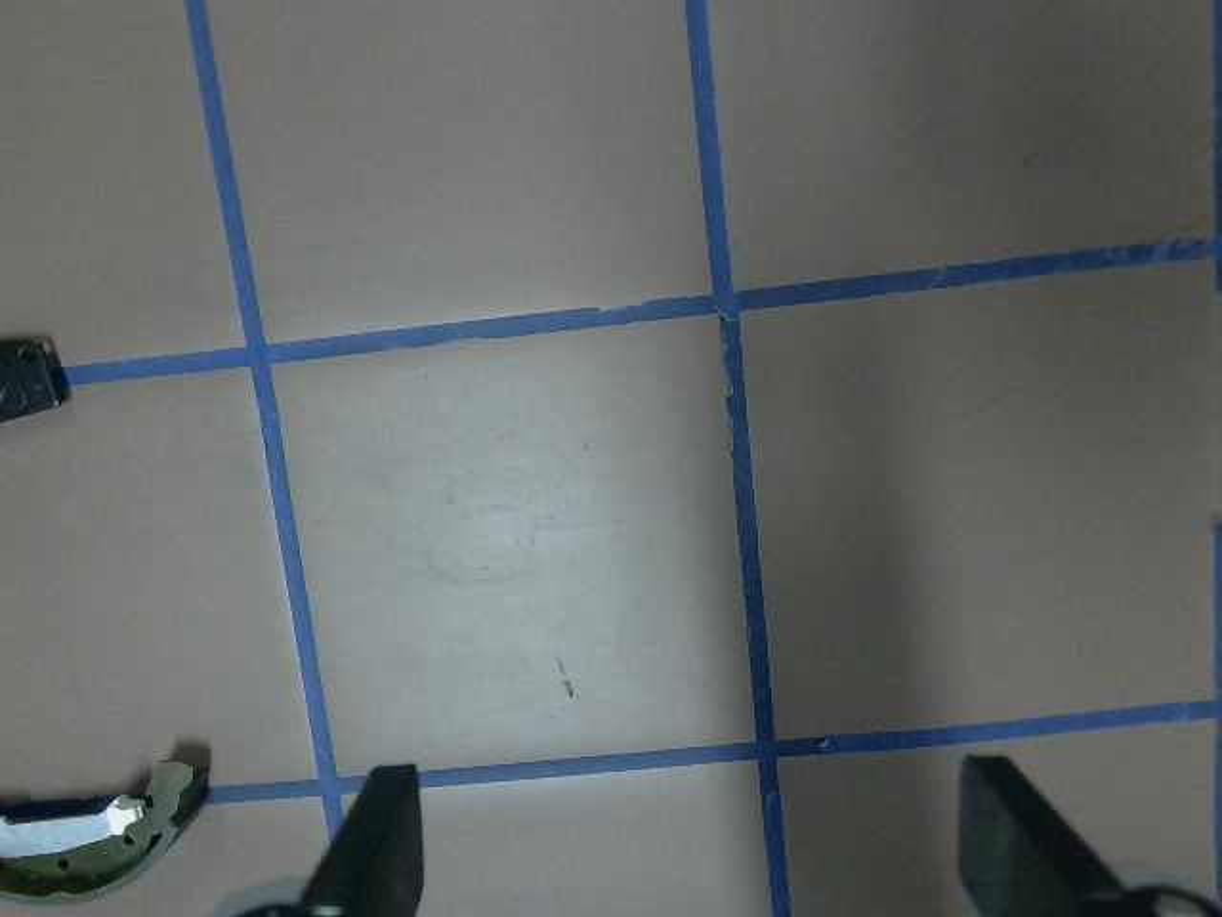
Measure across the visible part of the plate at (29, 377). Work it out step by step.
Actual size ~ 4.0 cm
Edge pixels: (35, 335), (35, 413)
Apparent size = 413 - 335 = 78 px
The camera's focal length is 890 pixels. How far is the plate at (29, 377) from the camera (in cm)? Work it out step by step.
Depth = focal length * actual size / apparent size = 890 * 4.0 / 78 = 45.6 cm
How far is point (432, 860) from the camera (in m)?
0.495
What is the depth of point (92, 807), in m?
0.480
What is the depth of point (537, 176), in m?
0.434
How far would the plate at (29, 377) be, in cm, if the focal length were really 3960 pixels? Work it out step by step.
Depth = focal length * actual size / apparent size = 3960 * 4.0 / 78 = 203.1 cm
